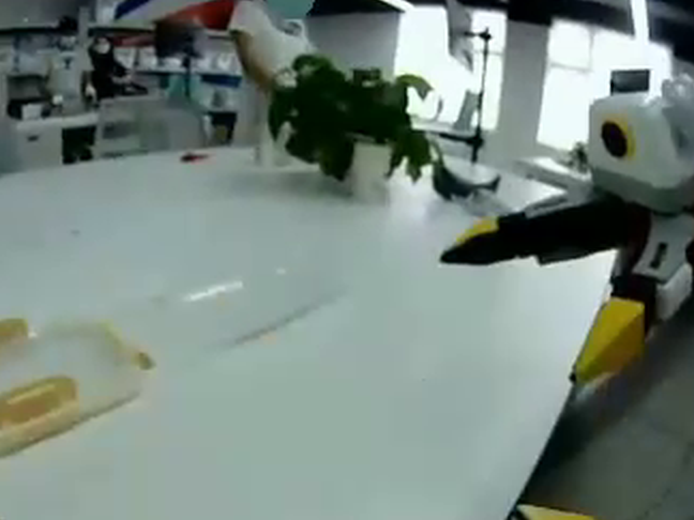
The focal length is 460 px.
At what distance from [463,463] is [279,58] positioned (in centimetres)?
175.8

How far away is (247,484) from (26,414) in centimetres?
13.6

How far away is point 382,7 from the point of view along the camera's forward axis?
229.30 inches

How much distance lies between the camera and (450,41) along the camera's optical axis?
80.77 inches

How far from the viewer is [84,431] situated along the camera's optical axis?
0.747 feet

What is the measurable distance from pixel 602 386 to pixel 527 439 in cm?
12.0

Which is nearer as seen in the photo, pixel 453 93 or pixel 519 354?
pixel 519 354

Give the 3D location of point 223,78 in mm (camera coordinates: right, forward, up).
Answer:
(-1364, 4950, 2191)

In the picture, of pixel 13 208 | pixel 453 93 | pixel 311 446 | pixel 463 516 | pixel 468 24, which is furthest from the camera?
pixel 453 93

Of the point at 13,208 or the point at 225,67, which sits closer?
the point at 13,208

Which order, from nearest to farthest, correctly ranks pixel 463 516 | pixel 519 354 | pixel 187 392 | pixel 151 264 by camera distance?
pixel 463 516 → pixel 187 392 → pixel 519 354 → pixel 151 264

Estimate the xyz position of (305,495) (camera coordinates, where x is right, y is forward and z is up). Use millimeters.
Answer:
(-19, 222, -127)

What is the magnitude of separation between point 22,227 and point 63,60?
3.96 meters

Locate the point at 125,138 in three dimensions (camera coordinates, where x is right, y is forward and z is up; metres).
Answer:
(-1.398, 2.633, 0.834)

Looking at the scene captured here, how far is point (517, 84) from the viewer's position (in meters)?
5.29

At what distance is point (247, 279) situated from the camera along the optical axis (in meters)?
0.47

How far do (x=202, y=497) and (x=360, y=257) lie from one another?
0.41 meters

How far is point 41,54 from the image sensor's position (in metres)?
3.55

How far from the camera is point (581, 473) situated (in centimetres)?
27.8

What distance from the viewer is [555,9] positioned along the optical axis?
4.77 metres

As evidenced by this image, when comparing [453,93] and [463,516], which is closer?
[463,516]

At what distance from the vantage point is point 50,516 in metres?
0.17

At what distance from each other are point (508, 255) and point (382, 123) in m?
0.63
